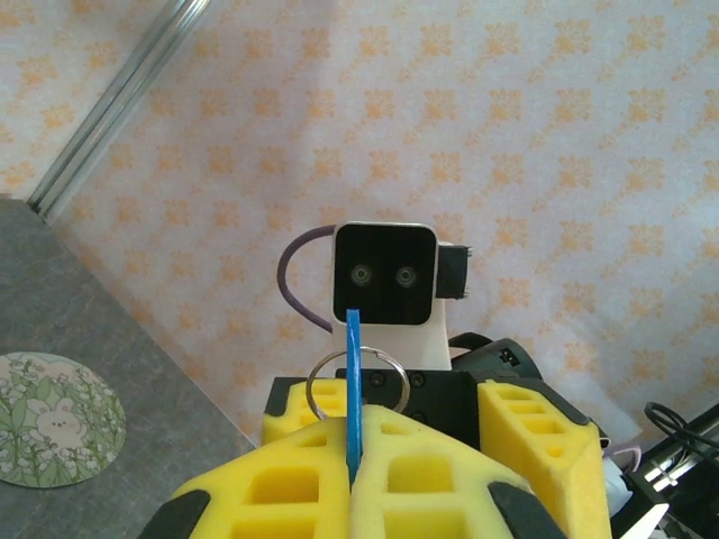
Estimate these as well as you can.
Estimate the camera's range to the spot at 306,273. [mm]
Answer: 748 mm
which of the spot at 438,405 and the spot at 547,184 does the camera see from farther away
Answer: the spot at 547,184
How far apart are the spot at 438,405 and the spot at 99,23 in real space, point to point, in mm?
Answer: 743 mm
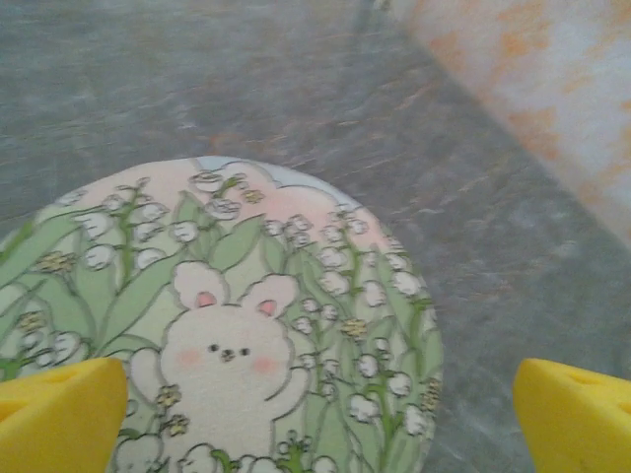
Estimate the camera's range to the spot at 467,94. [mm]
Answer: 310 mm
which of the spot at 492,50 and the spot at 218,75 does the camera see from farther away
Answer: the spot at 492,50
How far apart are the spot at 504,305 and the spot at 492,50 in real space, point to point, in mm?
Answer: 289 mm
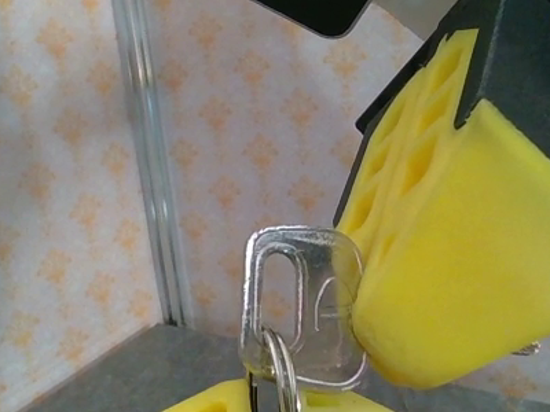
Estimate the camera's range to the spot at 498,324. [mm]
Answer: 76 mm
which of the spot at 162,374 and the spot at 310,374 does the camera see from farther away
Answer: the spot at 162,374
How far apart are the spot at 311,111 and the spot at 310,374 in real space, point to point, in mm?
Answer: 692 mm
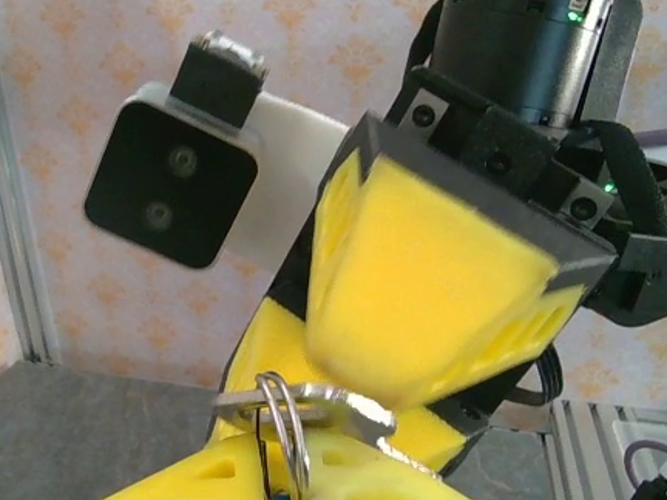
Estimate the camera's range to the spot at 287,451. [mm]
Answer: 80 mm
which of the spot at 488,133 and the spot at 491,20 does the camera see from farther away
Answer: the spot at 491,20
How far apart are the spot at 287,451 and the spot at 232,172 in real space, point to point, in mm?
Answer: 100 mm
